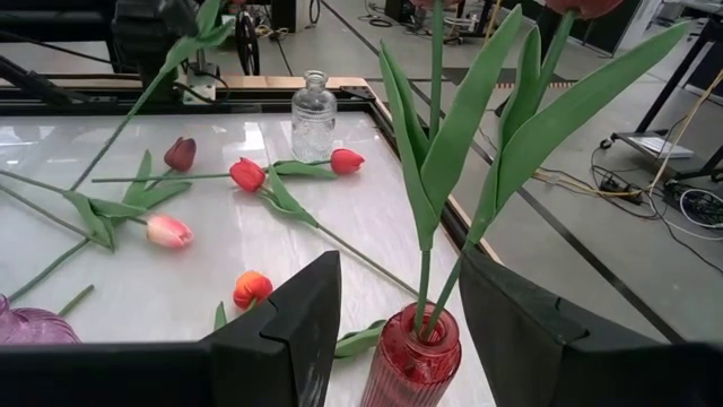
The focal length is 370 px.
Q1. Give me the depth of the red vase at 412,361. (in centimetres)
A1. 20.8 cm

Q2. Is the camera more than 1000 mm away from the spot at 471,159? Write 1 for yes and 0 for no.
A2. 1

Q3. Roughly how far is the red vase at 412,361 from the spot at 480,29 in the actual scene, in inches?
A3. 209.5 in

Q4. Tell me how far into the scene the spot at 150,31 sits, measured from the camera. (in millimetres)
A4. 518 mm

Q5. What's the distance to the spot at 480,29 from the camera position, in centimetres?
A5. 473.9 cm

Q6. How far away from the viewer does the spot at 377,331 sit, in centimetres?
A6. 33.0 cm

